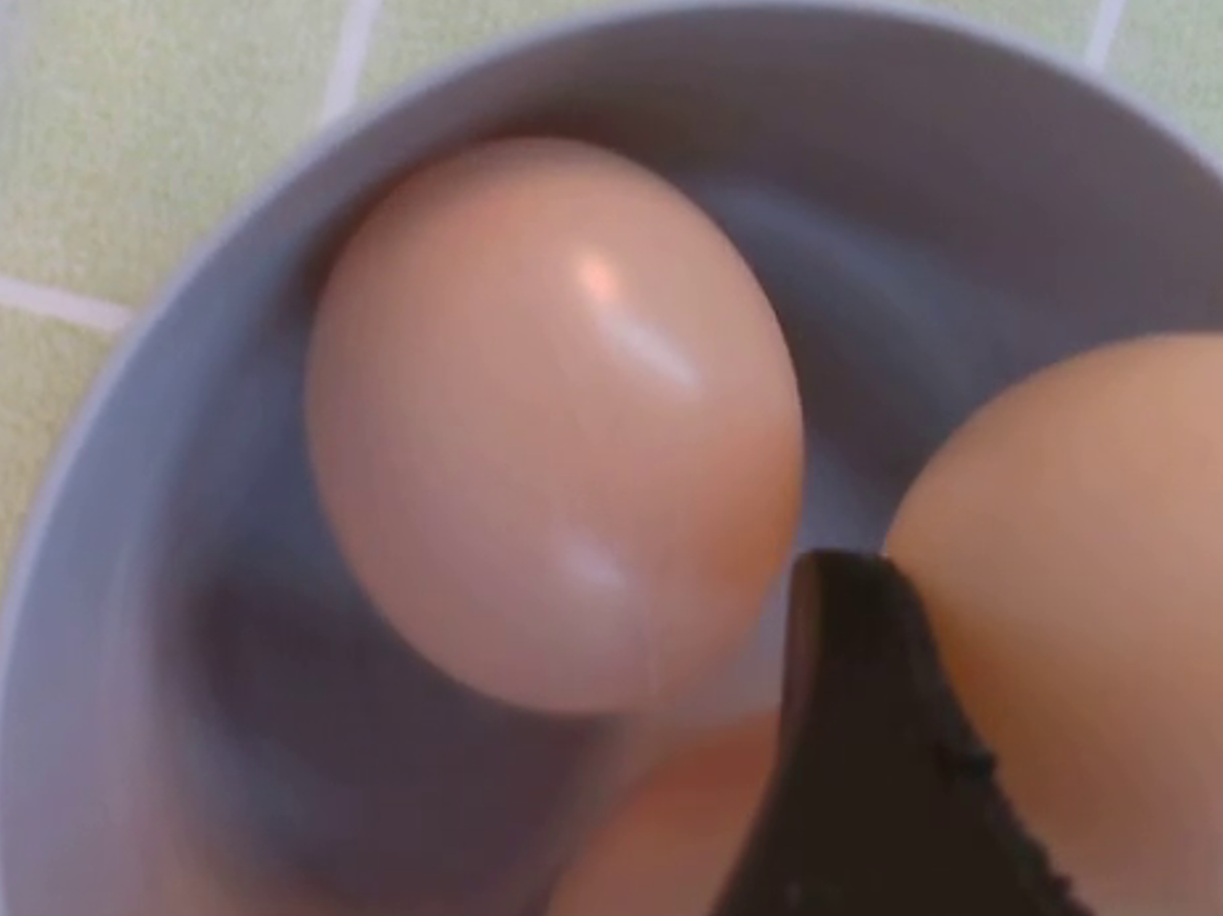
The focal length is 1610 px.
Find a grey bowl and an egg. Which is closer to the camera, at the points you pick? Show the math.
Grey bowl: pixel (223, 769), depth ≈ 16.4 cm
Egg: pixel (557, 406), depth ≈ 13.3 cm
Compare the depths: 13.3 < 16.4
Answer: egg
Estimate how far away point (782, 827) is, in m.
0.076
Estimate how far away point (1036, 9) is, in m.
0.181
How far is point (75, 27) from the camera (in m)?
0.157
